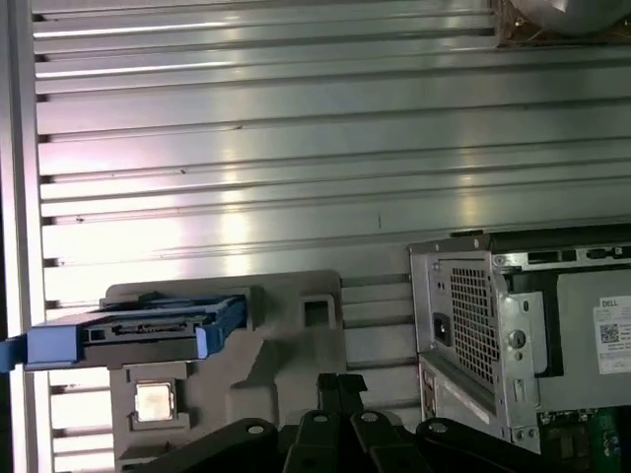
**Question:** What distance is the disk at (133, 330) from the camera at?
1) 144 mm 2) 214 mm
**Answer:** 2

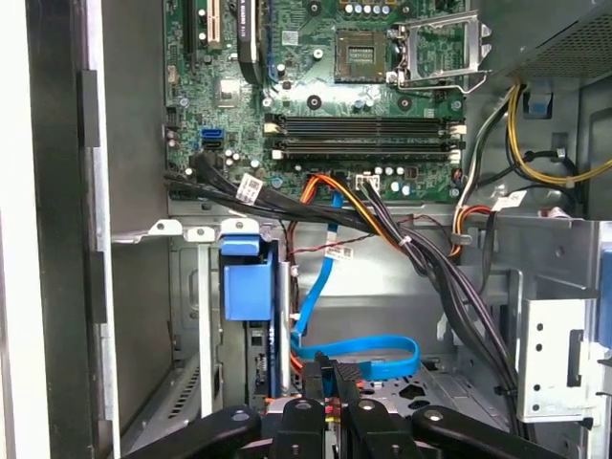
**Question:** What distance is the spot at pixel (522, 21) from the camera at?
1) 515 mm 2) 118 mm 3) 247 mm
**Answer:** 3

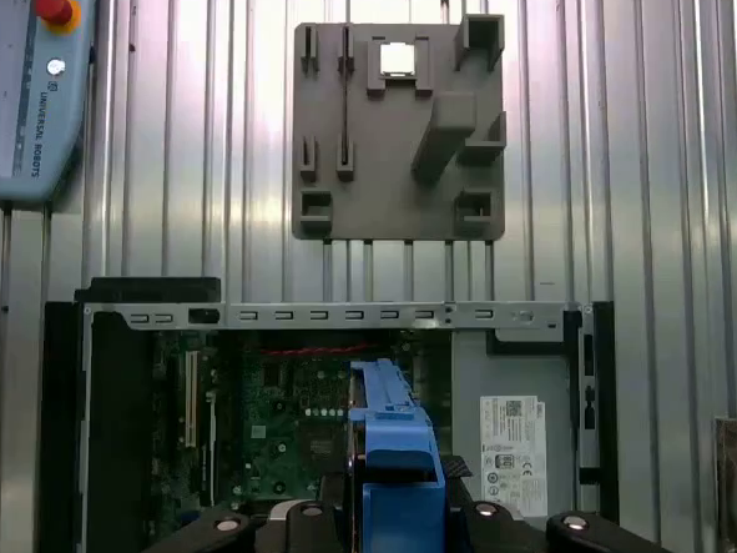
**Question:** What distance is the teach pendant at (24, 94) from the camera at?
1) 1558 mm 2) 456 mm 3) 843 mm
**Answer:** 2

